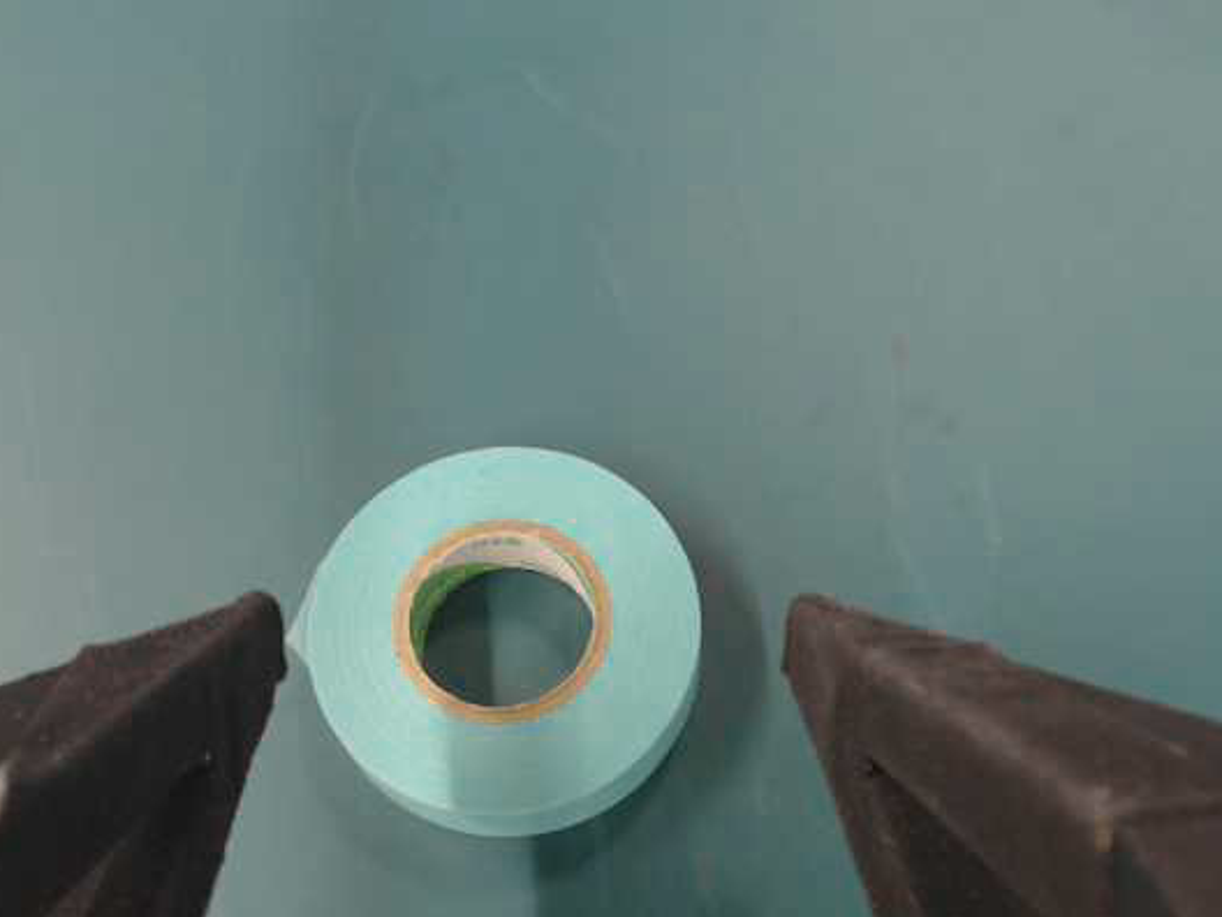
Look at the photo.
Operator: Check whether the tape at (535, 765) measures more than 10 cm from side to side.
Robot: no
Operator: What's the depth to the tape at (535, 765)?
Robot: 19 cm
